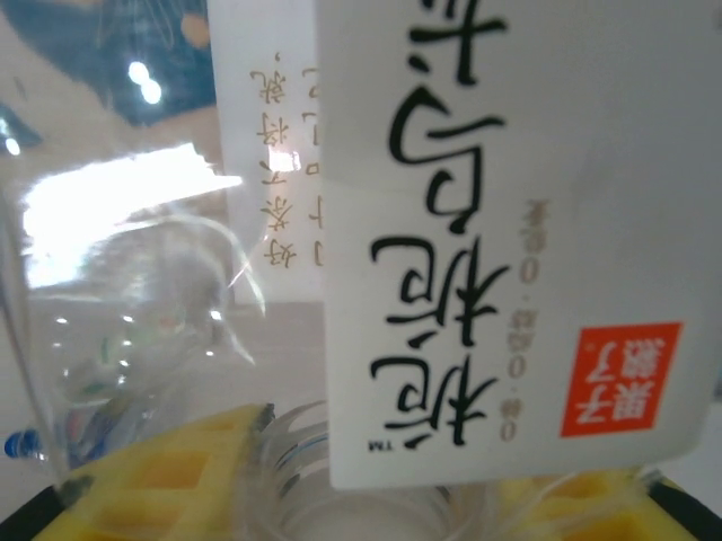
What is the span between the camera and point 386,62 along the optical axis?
55 millimetres

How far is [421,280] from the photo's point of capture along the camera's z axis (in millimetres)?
60

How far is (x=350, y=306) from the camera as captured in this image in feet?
0.196

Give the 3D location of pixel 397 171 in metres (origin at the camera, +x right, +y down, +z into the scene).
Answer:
(0.005, -0.013, 0.057)

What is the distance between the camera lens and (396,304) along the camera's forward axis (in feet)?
0.199

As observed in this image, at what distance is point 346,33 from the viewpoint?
0.176 ft

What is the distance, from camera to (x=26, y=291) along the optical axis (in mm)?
445

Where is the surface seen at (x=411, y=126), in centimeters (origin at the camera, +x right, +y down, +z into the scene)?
(0.7, -1.8, 5.6)

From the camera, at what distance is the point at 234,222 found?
0.809 feet

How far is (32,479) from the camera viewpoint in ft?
1.652

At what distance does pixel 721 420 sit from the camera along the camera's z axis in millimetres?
313

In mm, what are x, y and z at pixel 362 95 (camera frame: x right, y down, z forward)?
(0, -22, 55)
